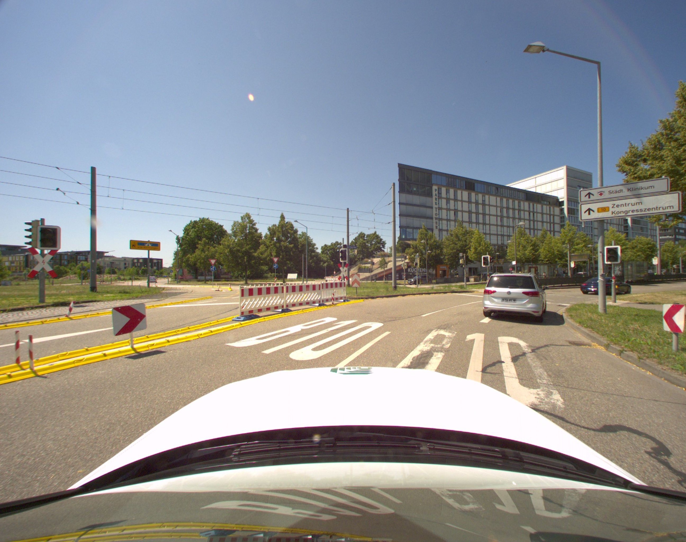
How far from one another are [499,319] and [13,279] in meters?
81.3

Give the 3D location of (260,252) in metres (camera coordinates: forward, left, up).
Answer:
(47.32, 16.15, 3.03)

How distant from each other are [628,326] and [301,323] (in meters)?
8.76

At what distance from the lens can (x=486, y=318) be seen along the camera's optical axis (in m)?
8.95

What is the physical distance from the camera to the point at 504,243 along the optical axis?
3055 inches

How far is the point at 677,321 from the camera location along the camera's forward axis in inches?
324

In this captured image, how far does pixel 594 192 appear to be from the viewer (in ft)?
32.8

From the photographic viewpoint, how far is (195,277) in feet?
214

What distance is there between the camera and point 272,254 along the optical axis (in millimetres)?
47593

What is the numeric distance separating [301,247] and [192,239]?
32452 millimetres

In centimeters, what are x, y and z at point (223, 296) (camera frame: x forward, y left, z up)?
(1560, 758, -164)

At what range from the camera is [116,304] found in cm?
1077

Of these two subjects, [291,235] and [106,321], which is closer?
[106,321]

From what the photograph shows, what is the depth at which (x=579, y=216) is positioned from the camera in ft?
33.7

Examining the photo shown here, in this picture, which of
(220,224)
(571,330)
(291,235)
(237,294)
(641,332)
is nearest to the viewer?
(641,332)

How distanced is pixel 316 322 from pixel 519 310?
613 cm

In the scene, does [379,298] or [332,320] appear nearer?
[332,320]

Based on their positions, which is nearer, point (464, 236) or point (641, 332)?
point (641, 332)

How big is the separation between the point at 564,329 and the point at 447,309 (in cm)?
417

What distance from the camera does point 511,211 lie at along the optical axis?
79.6 metres

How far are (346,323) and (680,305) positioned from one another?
1794cm

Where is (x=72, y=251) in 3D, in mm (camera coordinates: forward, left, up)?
(11270, 12091, 769)

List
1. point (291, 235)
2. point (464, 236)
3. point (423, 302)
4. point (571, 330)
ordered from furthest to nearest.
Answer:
1. point (464, 236)
2. point (291, 235)
3. point (423, 302)
4. point (571, 330)
